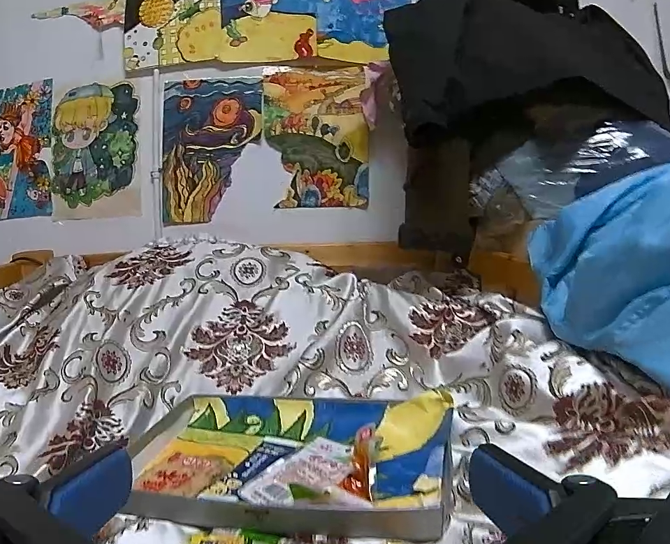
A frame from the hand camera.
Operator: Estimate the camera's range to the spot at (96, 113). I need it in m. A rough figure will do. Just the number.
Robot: 1.25
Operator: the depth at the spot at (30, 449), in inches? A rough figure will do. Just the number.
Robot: 21
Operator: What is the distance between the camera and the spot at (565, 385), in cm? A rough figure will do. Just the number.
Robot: 55
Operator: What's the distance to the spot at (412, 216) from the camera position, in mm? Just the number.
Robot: 1013
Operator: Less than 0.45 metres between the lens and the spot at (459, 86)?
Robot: no
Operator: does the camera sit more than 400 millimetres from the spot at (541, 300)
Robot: yes
